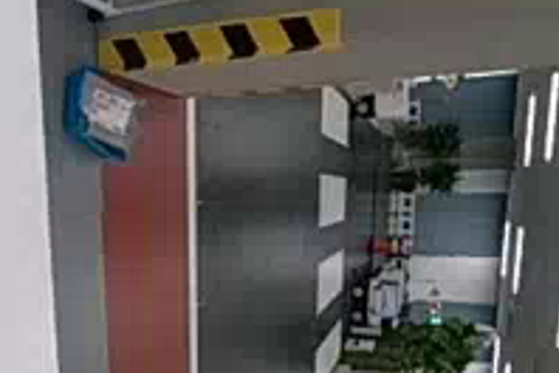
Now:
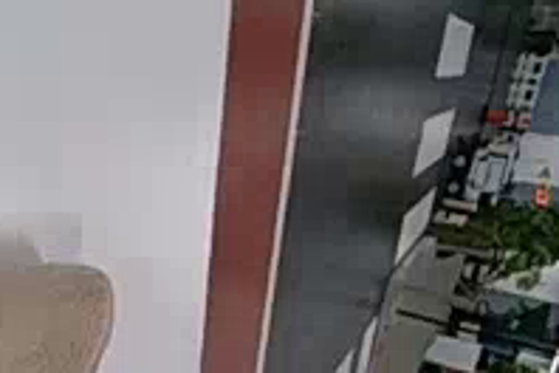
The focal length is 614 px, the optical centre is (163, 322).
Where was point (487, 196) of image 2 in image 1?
[387, 321]
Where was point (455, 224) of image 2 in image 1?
[366, 350]
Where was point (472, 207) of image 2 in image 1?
[377, 332]
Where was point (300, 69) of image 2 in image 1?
[193, 247]
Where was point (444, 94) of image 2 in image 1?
[331, 238]
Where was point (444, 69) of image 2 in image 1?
[326, 218]
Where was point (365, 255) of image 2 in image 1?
out of view
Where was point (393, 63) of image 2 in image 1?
[279, 223]
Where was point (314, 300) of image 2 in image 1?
out of view
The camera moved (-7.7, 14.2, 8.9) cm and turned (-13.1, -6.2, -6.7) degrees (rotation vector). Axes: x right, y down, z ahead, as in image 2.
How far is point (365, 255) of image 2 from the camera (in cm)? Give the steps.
Match in image 1: out of view, so can't triangulate
Estimated depth ≈ 510.6 cm
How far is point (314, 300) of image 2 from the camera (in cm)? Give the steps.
Match in image 1: out of view, so can't triangulate
Estimated depth ≈ 410.7 cm
